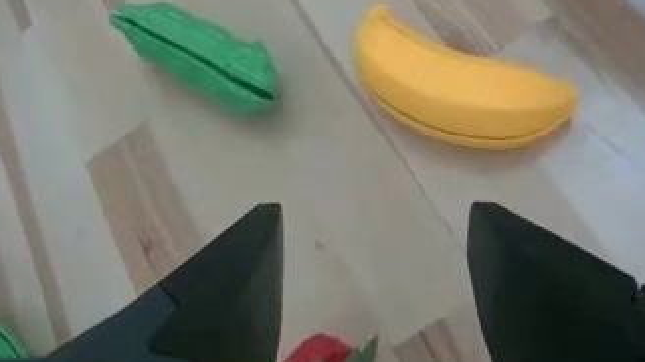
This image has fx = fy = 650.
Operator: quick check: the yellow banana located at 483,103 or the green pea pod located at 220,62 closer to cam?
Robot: The yellow banana
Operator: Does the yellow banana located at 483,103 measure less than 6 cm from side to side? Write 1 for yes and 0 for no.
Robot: 1
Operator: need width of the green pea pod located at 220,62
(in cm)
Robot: 3.0 cm
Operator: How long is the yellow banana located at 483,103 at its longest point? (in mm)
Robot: 83 mm
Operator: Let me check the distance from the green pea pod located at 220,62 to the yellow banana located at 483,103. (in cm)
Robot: 11.6 cm
